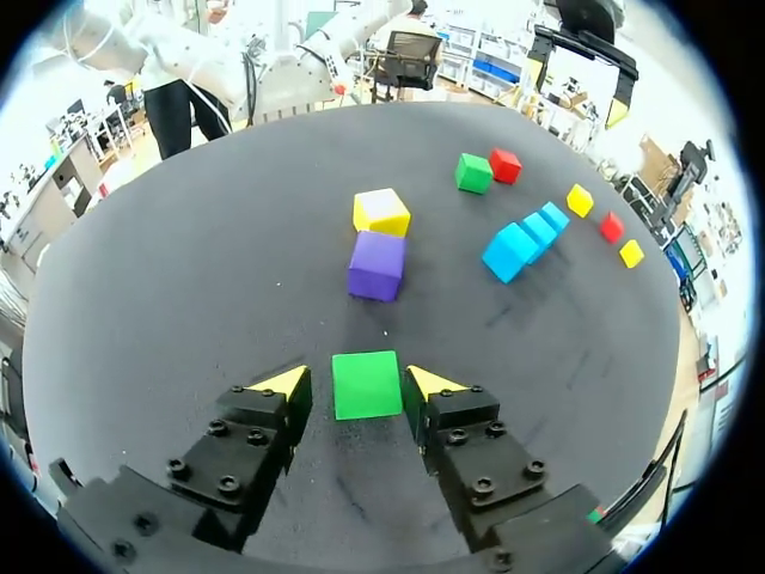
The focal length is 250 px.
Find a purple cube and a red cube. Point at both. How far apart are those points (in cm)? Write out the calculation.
Purple cube: pixel (375, 269), depth: about 13.8 cm
Red cube: pixel (506, 166), depth: about 24.1 cm
Difference in the image plane: about 20.1 cm
Depth difference = 24.1 - 13.8 = 10.3 cm
Distance = sqrt(difference in the image plane^2 + depth difference^2) = sqrt(20.1^2 + 10.3^2) = 22.6 cm
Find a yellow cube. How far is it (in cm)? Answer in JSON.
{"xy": [380, 212], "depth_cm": 16.2}
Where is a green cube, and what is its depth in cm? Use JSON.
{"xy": [367, 383], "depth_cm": 10.5}
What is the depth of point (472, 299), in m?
0.168
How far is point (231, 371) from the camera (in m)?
0.127
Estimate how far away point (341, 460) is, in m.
0.108
